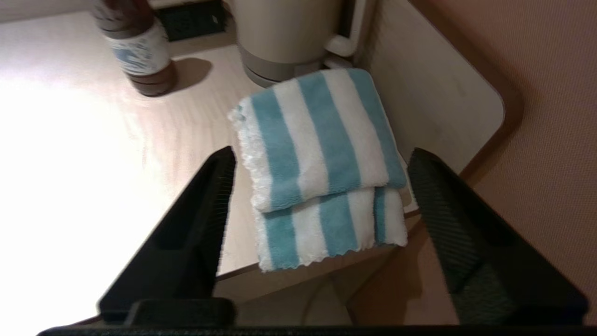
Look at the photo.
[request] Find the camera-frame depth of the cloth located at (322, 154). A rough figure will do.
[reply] 30 cm from the camera.
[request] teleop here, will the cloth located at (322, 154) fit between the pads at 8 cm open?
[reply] No.
